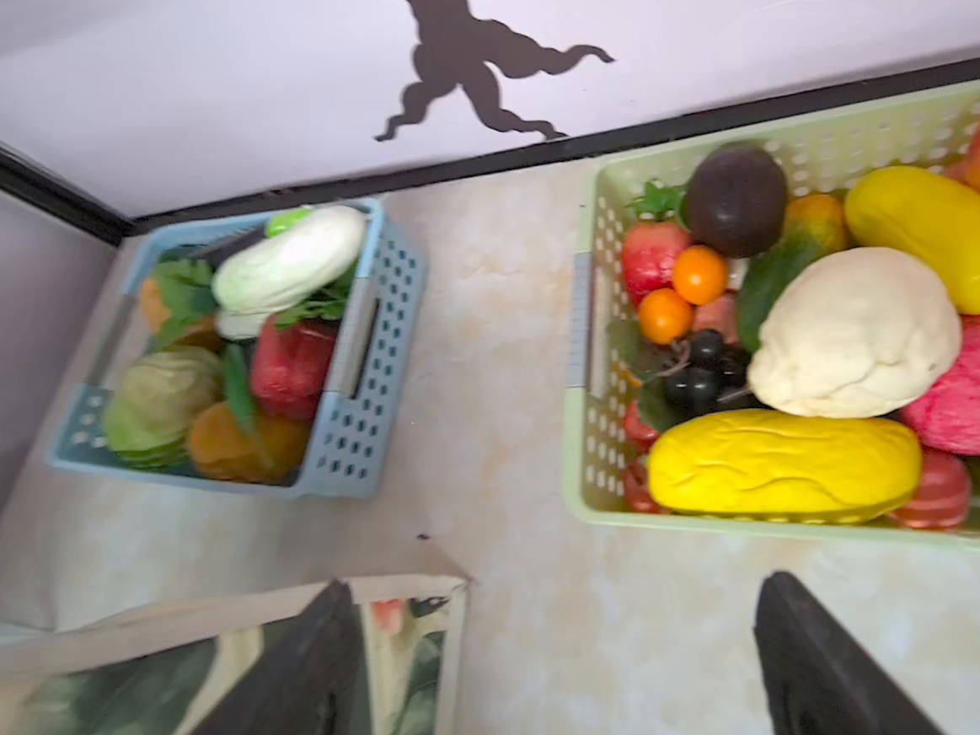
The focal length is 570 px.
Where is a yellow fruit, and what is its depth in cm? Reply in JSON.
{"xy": [788, 462], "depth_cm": 25.6}
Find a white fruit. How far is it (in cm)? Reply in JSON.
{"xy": [851, 331], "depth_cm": 23.6}
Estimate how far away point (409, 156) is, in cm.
58.5
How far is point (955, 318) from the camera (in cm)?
23.7
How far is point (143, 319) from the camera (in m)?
0.54
